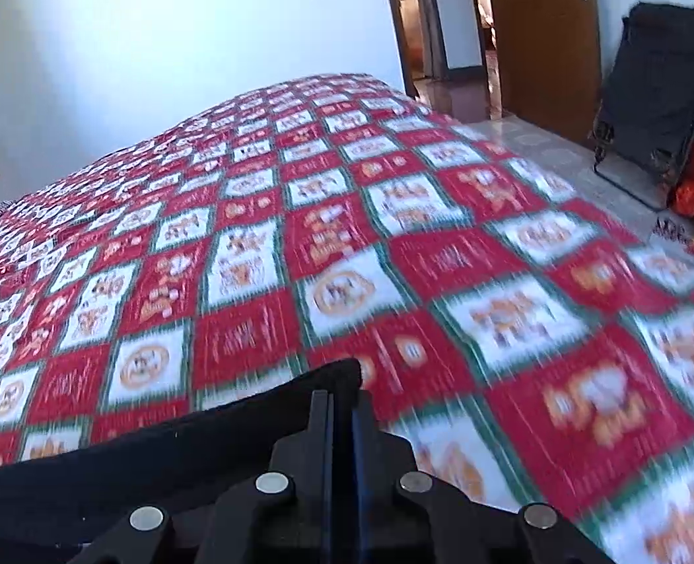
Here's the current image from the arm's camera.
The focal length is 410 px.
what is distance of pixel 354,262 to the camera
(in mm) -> 361 millimeters, roughly.
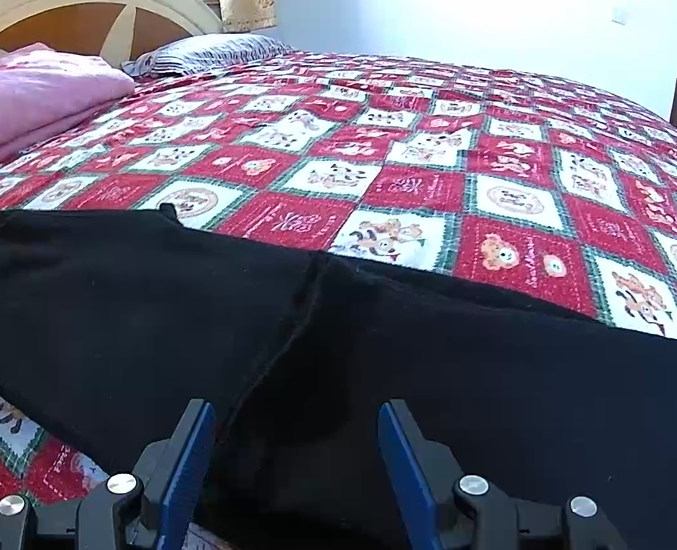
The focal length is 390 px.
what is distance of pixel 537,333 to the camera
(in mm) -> 158 millimeters, roughly.
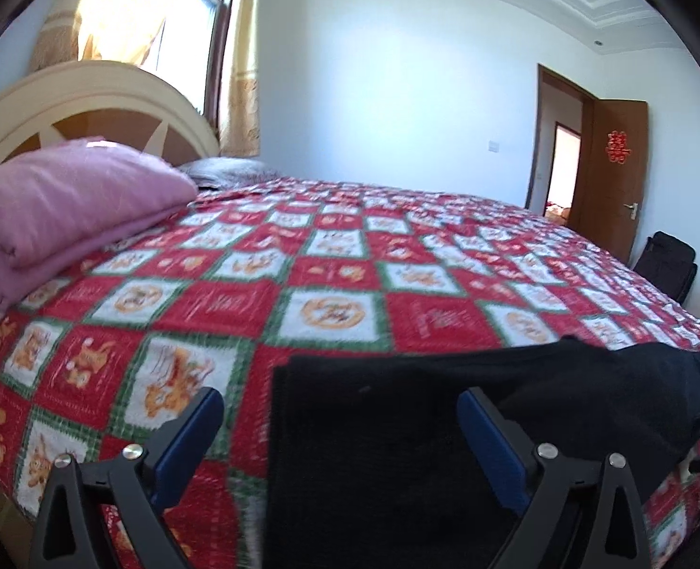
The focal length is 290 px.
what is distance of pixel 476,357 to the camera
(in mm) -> 175 millimeters, roughly.
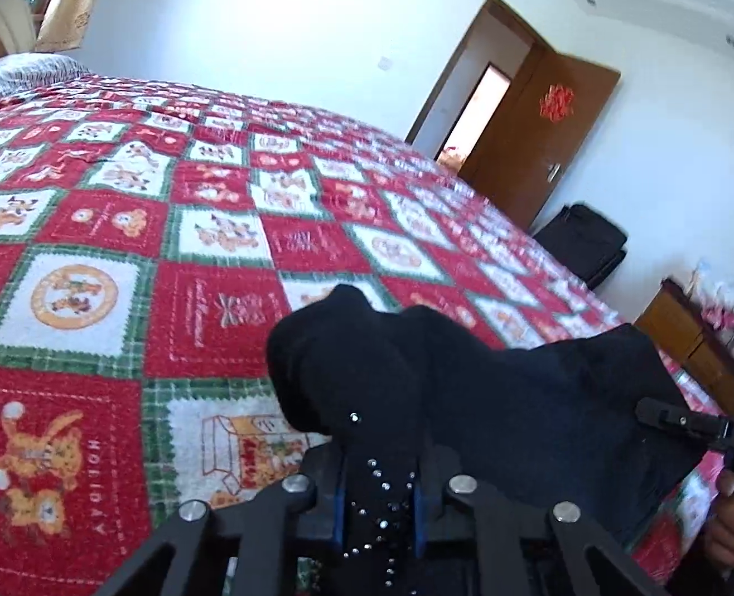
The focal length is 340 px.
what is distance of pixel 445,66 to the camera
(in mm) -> 2074 millimeters, roughly.
